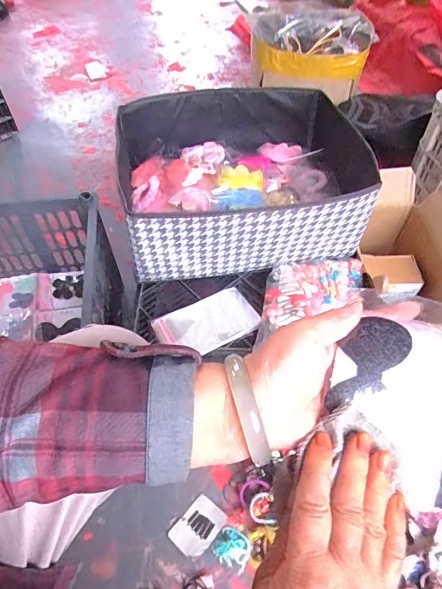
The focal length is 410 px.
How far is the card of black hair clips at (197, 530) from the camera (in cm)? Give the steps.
Edge pixels: (217, 506), (179, 550)
Physical span ≈ 9.7 cm
Span in pixels = √((217 - 179)² + (550 - 506)²) = 58 px
Depth = focal length × physical span / span in pixels = 410 × 9.7 / 58 = 68.6 cm
